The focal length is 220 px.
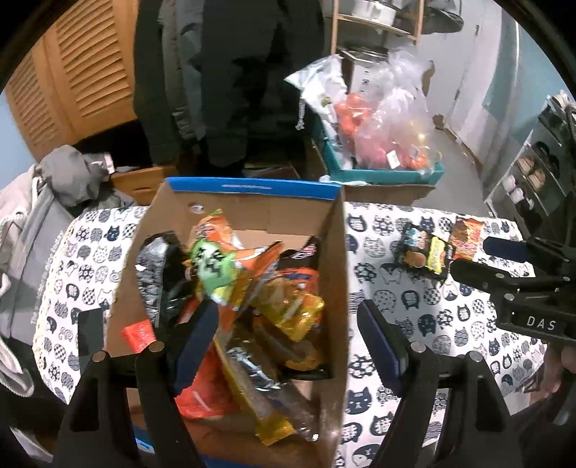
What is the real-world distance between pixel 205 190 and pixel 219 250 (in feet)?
0.41

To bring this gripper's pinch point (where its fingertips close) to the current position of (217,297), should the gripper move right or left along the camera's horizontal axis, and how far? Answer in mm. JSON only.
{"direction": "left", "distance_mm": 54}

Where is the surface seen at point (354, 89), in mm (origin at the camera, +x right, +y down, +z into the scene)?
(215, -489, 556)

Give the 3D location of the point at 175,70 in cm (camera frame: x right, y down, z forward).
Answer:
(-23.8, -36.9, 31.7)

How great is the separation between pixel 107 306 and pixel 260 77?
55.3cm

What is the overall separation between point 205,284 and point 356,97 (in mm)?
600

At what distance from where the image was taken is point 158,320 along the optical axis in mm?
172

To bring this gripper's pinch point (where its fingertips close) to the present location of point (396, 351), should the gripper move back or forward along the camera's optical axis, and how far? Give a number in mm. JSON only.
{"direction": "back", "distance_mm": 62}

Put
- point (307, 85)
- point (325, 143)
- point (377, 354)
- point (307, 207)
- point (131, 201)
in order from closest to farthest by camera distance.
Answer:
point (377, 354), point (307, 207), point (307, 85), point (325, 143), point (131, 201)

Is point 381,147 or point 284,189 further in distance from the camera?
point 381,147

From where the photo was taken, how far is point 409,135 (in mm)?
428

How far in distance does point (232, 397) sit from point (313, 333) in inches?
4.90

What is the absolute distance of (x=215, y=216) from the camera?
9.57 inches

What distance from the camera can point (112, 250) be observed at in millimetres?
321

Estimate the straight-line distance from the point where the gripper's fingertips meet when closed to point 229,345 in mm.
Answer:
94

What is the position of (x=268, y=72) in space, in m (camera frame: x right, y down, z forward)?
(-0.042, -0.398, 0.401)

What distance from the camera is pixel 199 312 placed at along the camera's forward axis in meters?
0.09

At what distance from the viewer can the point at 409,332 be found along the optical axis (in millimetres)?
270

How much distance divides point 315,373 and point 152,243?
0.656 feet

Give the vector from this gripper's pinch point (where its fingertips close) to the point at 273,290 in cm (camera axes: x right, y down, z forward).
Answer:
(-1.3, 1.0, 7.4)

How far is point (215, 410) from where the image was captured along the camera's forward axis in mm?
191

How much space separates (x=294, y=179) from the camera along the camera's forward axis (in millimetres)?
716

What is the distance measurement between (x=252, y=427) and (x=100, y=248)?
16.21 inches

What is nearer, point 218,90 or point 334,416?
point 334,416

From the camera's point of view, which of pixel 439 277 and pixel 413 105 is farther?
pixel 413 105

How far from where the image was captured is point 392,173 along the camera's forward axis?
470 mm

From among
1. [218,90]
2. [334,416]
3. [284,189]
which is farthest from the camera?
[218,90]
